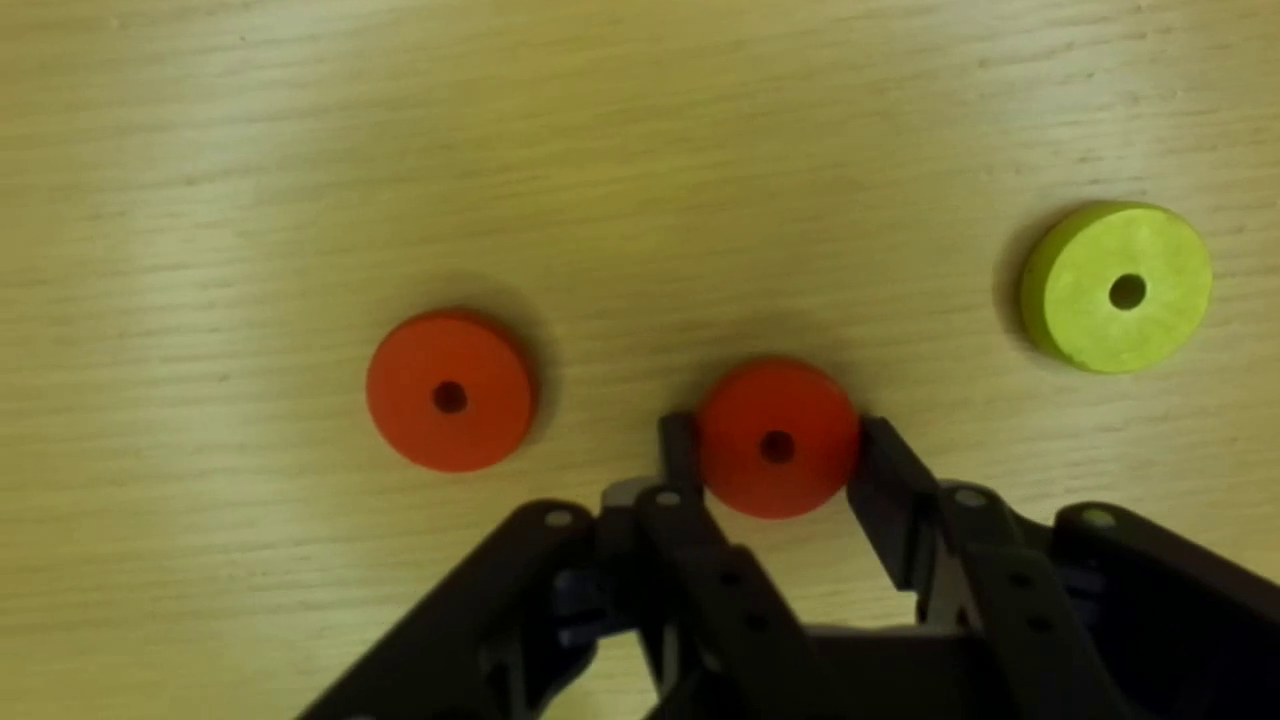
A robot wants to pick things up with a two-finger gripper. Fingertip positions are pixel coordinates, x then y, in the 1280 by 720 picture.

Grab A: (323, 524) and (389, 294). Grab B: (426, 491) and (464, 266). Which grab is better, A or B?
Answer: B

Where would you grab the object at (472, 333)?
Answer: [[349, 302], [560, 462]]

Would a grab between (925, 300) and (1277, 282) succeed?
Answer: Yes

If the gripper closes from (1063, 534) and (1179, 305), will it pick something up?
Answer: No

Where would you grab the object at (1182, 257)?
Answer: [[1049, 409], [1157, 151]]

